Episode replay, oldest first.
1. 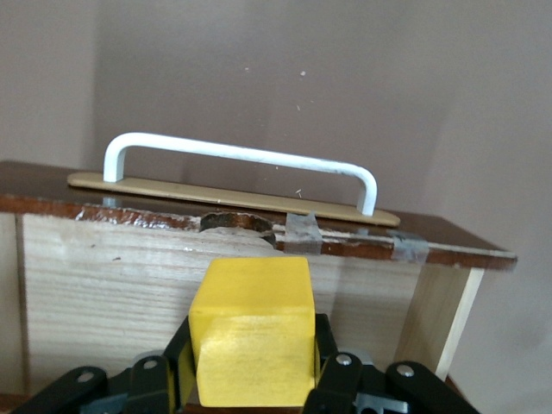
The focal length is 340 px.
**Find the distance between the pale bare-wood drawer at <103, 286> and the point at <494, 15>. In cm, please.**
42.8 centimeters

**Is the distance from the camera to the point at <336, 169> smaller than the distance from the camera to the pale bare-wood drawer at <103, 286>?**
yes

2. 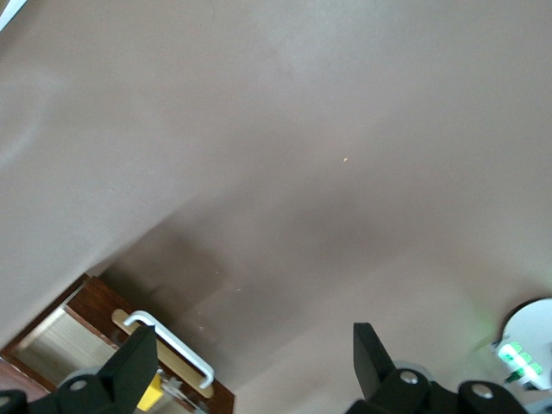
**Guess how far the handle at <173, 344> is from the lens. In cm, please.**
50.6 centimeters

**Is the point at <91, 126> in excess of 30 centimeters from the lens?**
yes

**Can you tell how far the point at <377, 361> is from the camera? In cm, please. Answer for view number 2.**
11.6 centimeters

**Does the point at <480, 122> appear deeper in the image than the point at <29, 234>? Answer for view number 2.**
no

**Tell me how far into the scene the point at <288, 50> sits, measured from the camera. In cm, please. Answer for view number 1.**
31.6 centimeters

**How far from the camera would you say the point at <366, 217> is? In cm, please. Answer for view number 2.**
59.2 centimeters

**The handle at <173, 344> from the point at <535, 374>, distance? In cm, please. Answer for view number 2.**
62.6 centimeters

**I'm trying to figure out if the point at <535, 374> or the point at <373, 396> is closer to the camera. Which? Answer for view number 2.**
the point at <373, 396>

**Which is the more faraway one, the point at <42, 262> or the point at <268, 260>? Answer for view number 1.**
the point at <42, 262>

